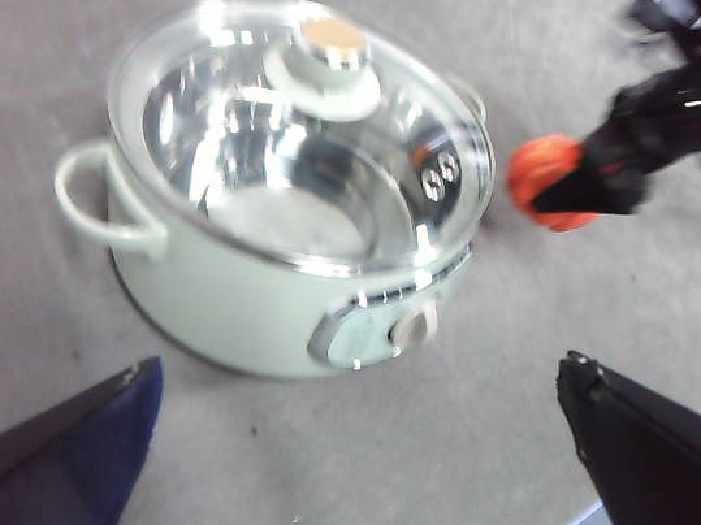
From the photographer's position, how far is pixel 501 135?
0.66 meters

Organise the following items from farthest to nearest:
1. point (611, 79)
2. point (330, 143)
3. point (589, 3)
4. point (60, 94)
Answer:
1. point (589, 3)
2. point (611, 79)
3. point (60, 94)
4. point (330, 143)

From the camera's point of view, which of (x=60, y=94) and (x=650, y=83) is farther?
(x=60, y=94)

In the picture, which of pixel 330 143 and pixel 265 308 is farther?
pixel 330 143

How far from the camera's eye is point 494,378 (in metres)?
0.46

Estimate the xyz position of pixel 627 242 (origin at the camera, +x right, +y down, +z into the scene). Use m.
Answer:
(0.283, -0.021, 0.599)

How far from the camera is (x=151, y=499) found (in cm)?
34.8

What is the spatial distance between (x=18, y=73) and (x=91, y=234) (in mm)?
309

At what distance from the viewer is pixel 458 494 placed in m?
0.40

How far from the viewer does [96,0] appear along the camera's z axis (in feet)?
2.00

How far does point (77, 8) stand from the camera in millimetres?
596

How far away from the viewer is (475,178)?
1.303ft

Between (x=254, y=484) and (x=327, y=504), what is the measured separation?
0.154 ft

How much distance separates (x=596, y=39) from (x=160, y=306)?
30.66 inches

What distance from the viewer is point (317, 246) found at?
0.48m

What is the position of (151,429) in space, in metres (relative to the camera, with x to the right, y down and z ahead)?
(-0.042, 0.035, 0.126)

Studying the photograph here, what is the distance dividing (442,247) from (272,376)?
0.453 ft

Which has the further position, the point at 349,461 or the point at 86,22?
the point at 86,22

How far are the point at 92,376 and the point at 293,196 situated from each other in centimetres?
21.0

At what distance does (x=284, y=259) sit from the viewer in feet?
0.98

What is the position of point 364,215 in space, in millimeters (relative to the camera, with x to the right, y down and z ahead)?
(12, -40, 490)

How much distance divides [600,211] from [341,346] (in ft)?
0.81

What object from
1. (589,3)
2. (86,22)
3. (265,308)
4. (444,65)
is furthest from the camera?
(589,3)
